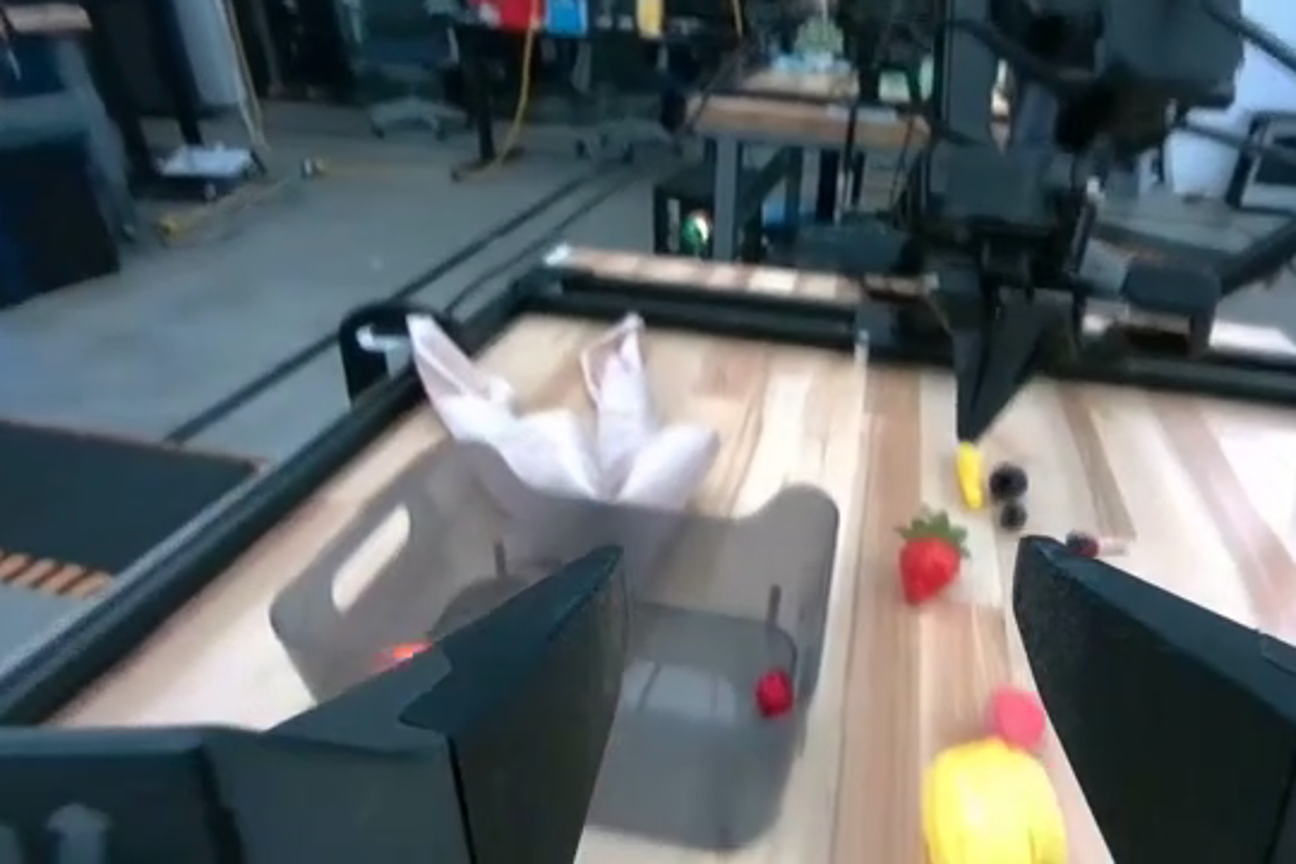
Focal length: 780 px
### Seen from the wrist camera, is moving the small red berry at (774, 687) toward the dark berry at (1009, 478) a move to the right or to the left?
right

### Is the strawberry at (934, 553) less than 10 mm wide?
nope

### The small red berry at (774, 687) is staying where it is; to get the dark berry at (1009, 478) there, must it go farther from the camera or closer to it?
closer

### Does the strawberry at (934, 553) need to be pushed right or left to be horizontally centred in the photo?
left

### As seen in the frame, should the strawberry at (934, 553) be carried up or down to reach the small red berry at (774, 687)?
down

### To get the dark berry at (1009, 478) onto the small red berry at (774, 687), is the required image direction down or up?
down

